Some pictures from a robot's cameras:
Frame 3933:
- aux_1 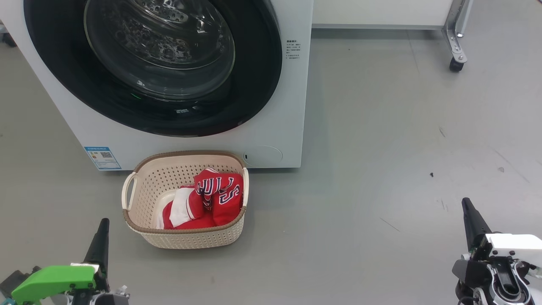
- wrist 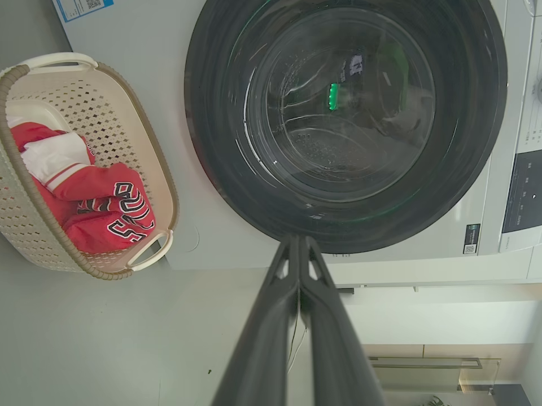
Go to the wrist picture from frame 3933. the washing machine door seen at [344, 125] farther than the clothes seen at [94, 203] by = 6.3 cm
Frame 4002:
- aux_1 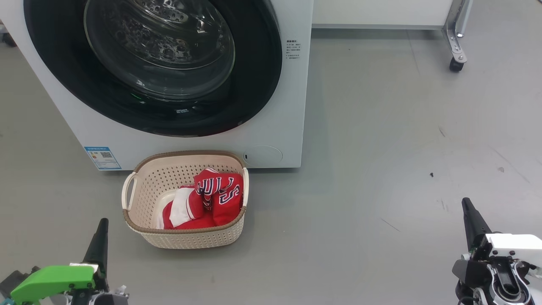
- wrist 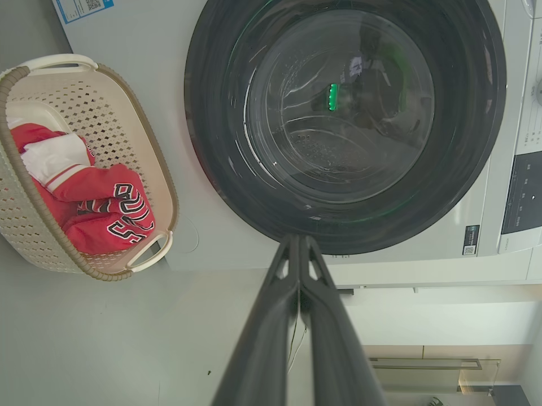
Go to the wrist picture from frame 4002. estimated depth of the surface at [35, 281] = 38.7 cm
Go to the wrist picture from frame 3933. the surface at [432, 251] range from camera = 48.6 cm
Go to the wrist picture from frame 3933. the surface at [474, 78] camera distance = 33.9 cm
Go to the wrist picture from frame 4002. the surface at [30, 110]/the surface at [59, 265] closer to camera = The surface at [59, 265]
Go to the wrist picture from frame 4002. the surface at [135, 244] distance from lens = 42.9 cm
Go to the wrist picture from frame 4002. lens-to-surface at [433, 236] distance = 47.7 cm
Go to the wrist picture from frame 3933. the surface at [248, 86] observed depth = 41.6 cm
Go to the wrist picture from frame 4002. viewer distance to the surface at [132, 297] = 53.8 cm
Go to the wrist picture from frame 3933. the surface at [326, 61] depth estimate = 40.7 cm
